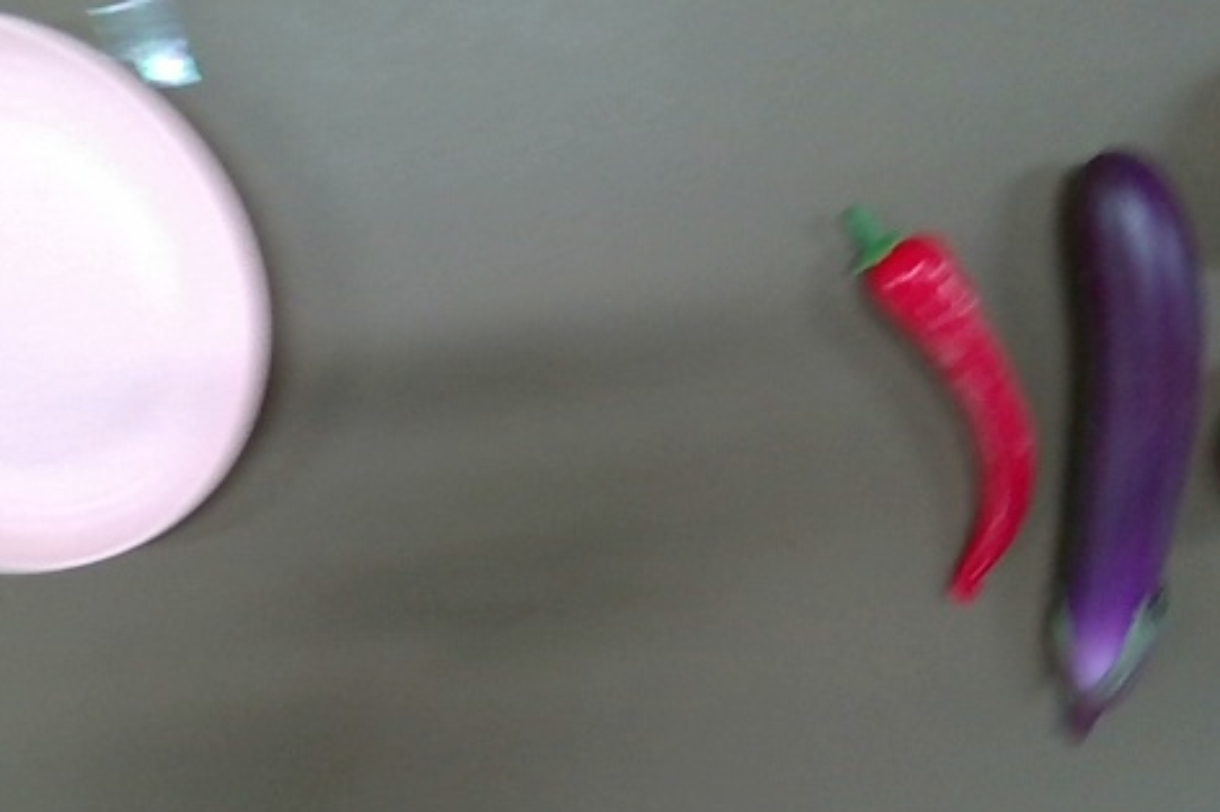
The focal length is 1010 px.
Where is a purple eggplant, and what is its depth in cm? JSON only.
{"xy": [1133, 257], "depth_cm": 36.0}
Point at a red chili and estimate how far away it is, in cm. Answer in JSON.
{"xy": [916, 277], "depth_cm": 37.5}
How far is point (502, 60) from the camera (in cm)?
35.9
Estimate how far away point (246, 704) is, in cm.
44.2
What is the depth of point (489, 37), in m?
0.36
